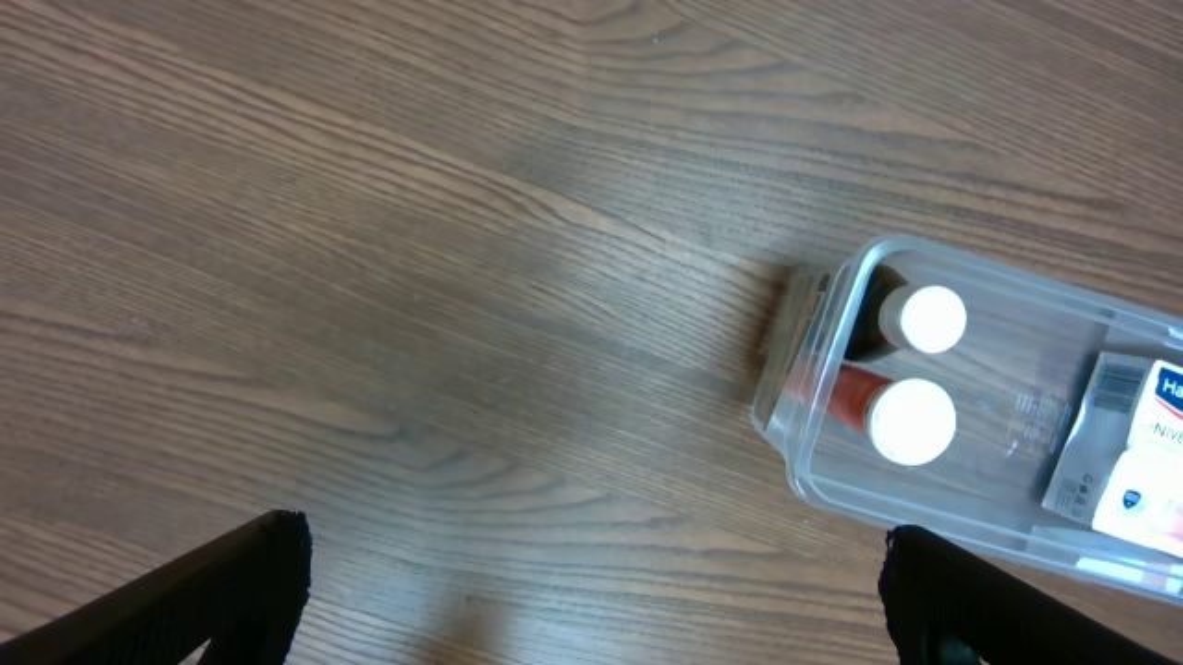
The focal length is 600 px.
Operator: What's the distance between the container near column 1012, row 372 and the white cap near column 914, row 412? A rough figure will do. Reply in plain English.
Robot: Straight line: 214mm.
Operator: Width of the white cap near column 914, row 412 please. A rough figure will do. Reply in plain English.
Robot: Around 34mm, I'd say.
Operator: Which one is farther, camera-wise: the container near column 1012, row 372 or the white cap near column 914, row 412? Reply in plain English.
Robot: Probably the container.
